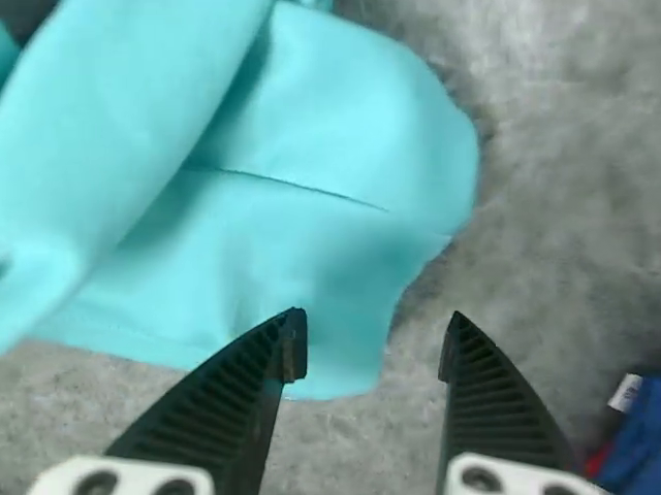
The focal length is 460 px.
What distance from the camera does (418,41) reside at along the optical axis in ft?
0.407

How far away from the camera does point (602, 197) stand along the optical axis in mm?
140

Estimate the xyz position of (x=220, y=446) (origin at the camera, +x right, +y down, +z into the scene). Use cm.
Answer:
(-2.2, 3.6, 8.5)

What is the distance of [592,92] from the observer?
0.423ft

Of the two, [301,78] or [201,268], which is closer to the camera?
[301,78]

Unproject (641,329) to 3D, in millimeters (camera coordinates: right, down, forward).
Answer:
(101, 27, 157)

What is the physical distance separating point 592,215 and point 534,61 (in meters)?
0.049

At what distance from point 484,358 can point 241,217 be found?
0.258 ft

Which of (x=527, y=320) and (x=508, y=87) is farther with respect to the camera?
(x=527, y=320)

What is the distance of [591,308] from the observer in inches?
6.05

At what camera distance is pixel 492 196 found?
0.139 metres

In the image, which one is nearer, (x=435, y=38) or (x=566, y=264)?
(x=435, y=38)

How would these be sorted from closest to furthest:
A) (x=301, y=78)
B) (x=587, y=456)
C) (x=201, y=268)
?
(x=301, y=78)
(x=201, y=268)
(x=587, y=456)

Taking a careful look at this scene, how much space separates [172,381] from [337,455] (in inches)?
2.64

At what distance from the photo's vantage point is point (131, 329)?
0.508 feet

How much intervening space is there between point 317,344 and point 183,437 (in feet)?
0.232

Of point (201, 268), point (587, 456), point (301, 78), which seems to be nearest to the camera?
point (301, 78)

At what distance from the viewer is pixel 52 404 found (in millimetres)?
168

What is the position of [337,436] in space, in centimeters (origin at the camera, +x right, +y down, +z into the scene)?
(-0.1, 7.0, 17.4)

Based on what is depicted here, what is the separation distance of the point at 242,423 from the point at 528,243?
0.332 ft

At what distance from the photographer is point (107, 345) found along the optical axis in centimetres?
15.8

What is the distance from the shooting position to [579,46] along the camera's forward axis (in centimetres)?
12.5

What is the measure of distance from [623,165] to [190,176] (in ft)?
0.413
